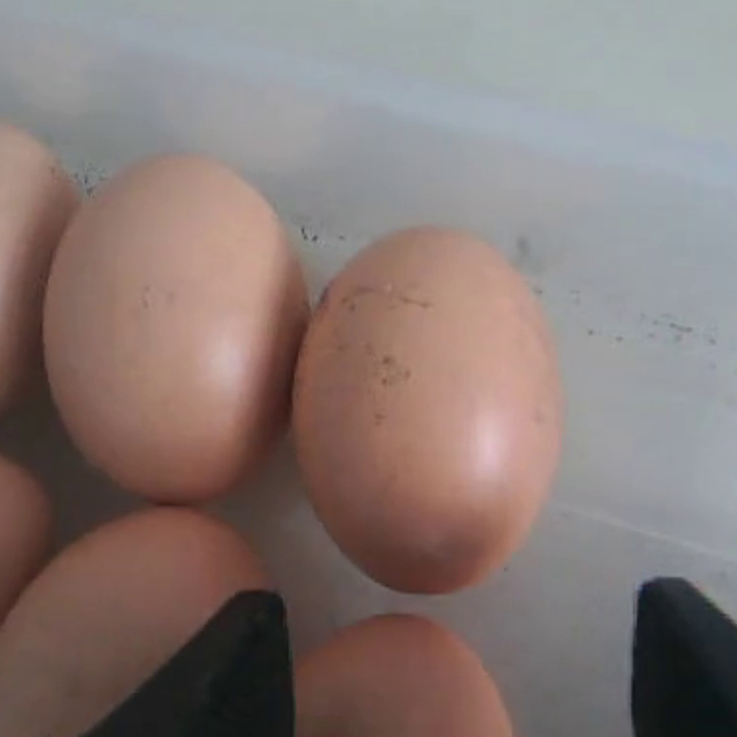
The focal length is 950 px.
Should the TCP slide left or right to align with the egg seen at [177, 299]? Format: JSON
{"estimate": "left"}
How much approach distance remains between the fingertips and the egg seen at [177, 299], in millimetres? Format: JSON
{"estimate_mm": 34}
